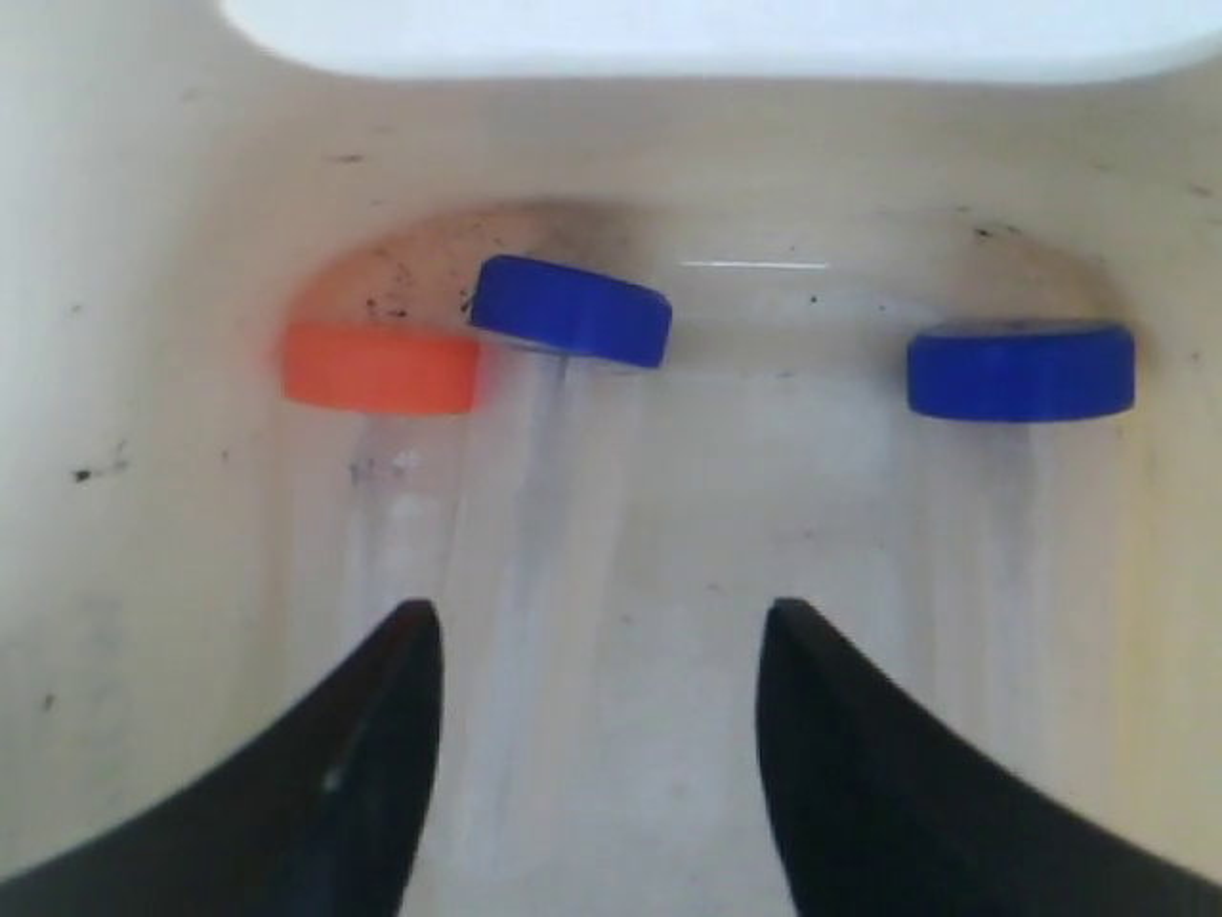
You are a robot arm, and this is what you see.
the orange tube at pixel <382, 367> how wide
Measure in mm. 15 millimeters
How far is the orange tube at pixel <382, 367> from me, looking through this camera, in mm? 159 millimeters
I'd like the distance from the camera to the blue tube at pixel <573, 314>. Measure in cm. 15.4 centimeters
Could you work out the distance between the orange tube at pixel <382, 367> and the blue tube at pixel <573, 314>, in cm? 3.4 centimeters
